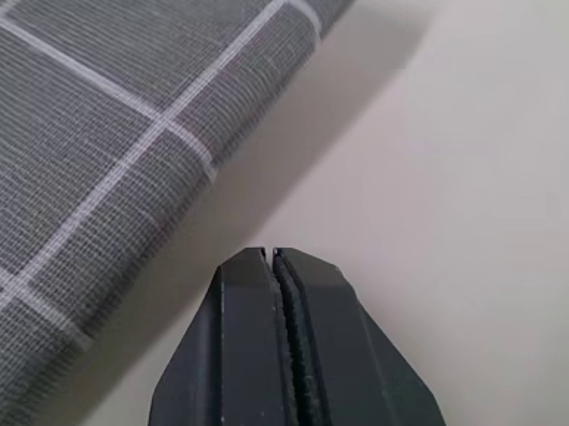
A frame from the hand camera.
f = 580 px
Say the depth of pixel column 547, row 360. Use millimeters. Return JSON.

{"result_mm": 103}

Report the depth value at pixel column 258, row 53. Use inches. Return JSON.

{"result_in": 4.2}

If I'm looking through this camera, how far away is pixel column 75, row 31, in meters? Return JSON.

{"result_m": 0.105}

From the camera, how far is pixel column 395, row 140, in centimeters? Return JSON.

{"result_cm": 12.8}

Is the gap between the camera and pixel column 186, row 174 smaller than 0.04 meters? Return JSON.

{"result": false}

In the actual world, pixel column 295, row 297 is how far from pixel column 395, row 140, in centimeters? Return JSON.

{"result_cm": 5.9}

